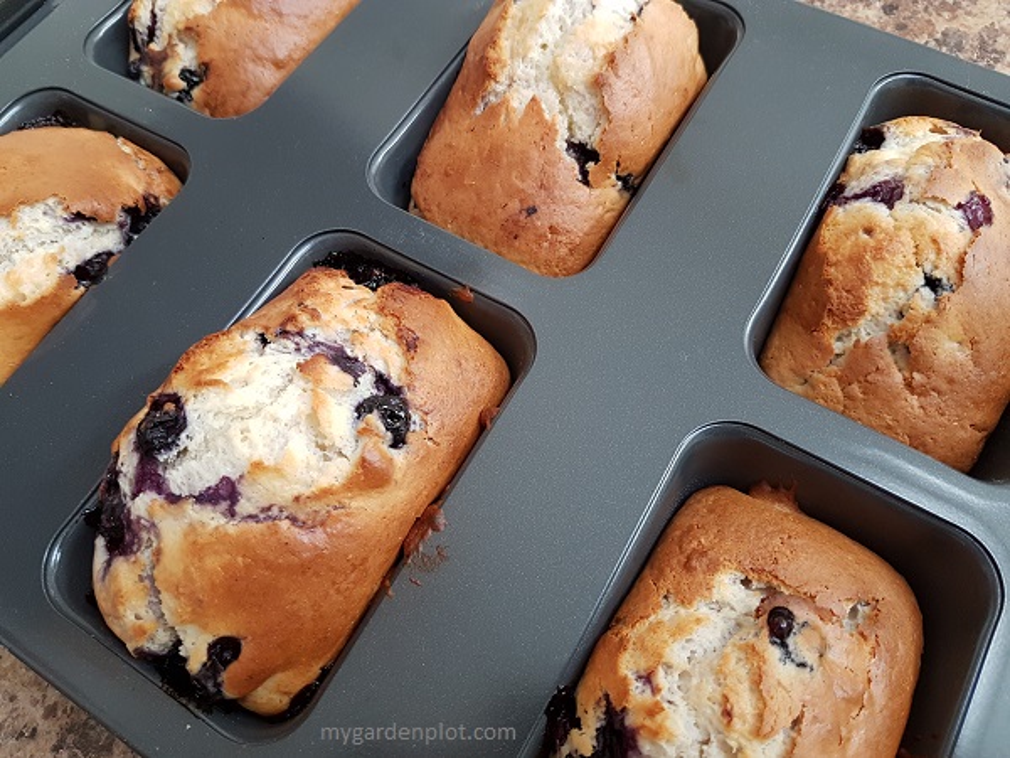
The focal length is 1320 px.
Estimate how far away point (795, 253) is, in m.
0.297
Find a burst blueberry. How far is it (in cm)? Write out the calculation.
Position in the image: (162, 425)
Opposite edges: (147, 453), (175, 395)
Span in pixels = √((175 − 147)² + (453 − 395)²) = 64 px
Actual span ≈ 1.3 cm
Distance = focal length × actual span / span in pixels = 1320 × 1.3 / 64 = 26.8 cm
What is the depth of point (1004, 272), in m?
0.283
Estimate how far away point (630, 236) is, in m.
0.298
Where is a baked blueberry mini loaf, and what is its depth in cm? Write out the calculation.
Position in the image: (285, 480)
Opposite edges: (147, 656), (430, 295)
Span in pixels = √((430 − 147)² + (656 − 295)²) = 459 px
Actual span ≈ 9.0 cm
Distance = focal length × actual span / span in pixels = 1320 × 9.0 / 459 = 25.9 cm
